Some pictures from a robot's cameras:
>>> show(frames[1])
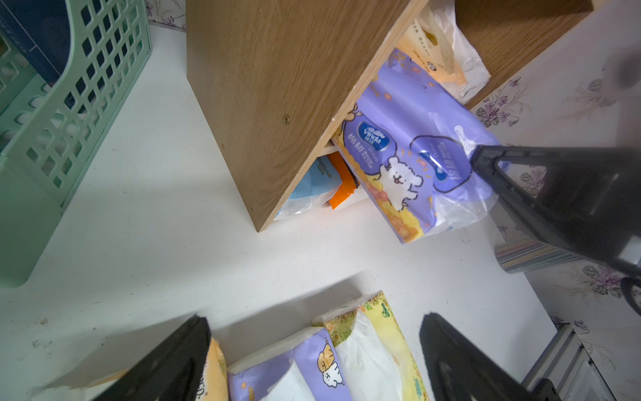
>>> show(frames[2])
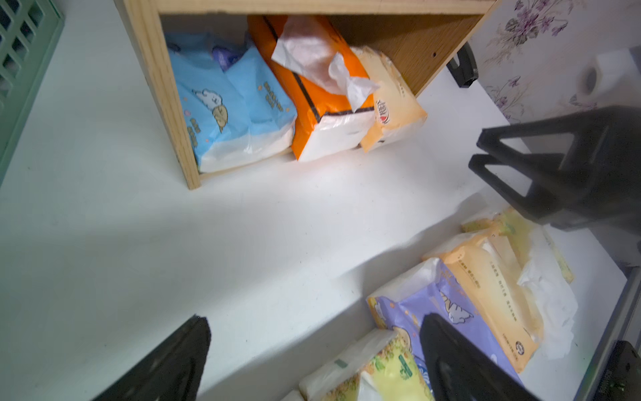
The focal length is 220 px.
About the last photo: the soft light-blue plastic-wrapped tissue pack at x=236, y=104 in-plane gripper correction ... Left: 7.3 centimeters; up: 6.7 centimeters.
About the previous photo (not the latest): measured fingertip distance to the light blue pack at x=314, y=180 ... 21.5 centimeters.
